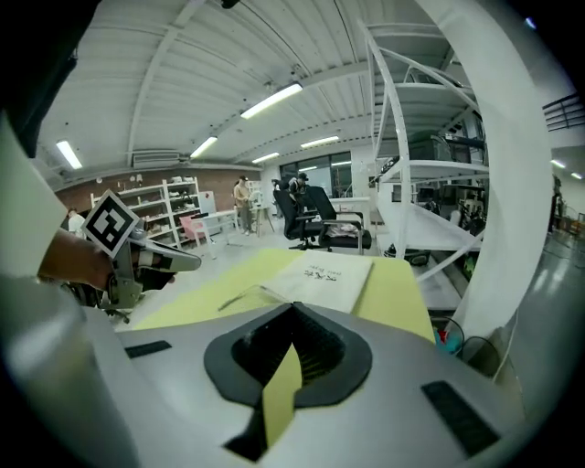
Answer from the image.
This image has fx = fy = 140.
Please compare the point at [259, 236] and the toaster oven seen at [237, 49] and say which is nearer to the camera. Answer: Toaster oven not visible.
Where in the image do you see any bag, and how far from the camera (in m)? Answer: [323, 278], 0.37 m
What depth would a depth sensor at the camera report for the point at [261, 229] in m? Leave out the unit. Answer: 4.19
